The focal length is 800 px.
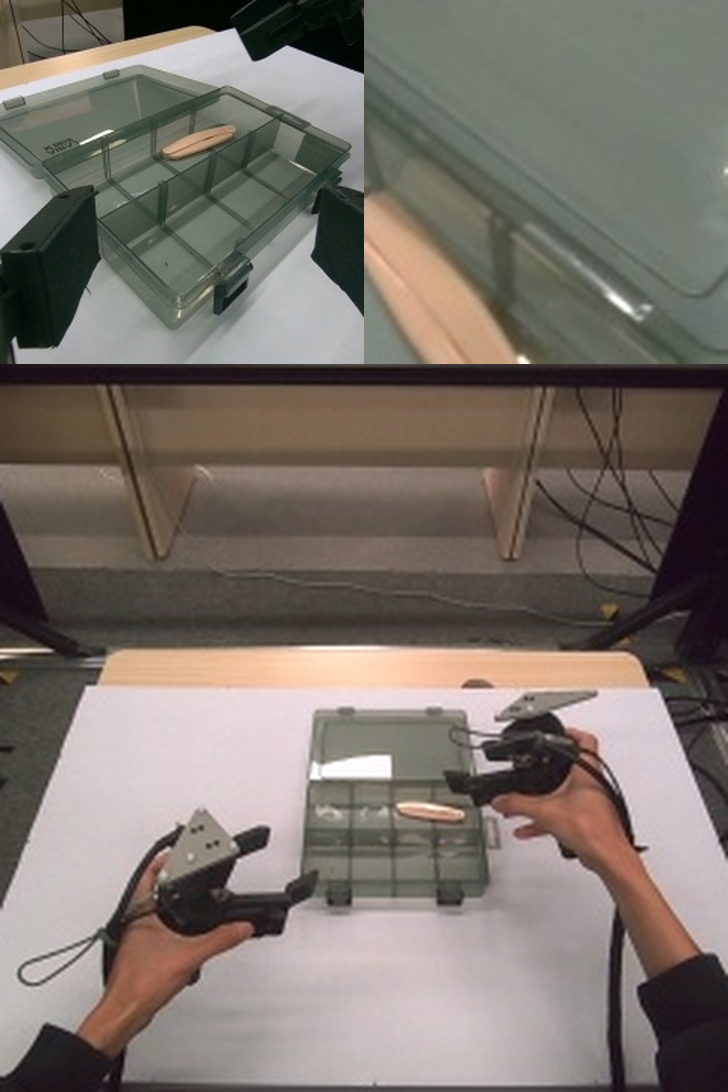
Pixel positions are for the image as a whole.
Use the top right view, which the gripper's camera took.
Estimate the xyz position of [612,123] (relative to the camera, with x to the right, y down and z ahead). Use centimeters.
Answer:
(1.8, -1.7, 22.7)

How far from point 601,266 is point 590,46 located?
72mm

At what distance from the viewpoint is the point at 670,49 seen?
240 millimetres

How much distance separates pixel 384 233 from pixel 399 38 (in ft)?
0.23

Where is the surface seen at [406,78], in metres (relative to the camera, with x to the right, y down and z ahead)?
(-0.042, -0.031, 0.234)

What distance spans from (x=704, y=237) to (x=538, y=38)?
0.260ft

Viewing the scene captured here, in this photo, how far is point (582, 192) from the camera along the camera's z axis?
21.6 cm

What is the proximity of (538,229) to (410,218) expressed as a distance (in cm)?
3.3

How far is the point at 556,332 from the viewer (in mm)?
190

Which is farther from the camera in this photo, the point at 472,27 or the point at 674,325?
the point at 472,27

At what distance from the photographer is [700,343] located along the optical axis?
19.4cm

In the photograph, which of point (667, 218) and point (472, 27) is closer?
point (667, 218)

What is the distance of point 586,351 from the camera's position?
0.19 meters

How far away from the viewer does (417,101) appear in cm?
23.0

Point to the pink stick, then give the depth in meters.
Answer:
(450, 325), 0.188 meters

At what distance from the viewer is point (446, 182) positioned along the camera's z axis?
0.18 metres

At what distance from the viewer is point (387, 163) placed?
19.8 cm
